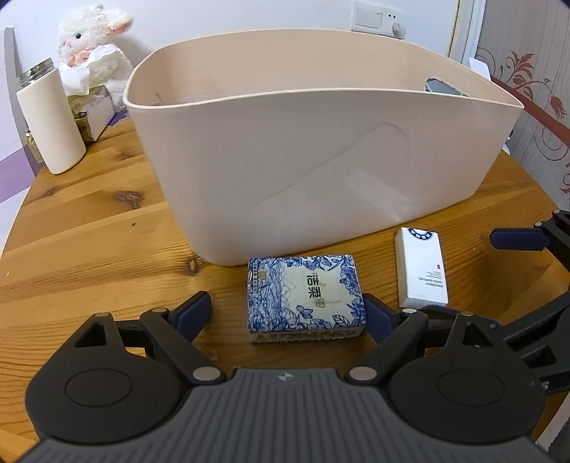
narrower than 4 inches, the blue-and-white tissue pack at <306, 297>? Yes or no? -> yes
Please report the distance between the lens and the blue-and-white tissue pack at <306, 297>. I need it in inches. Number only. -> 5.2
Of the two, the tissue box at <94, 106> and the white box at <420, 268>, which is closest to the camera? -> white box
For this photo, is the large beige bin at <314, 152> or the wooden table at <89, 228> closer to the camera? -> large beige bin
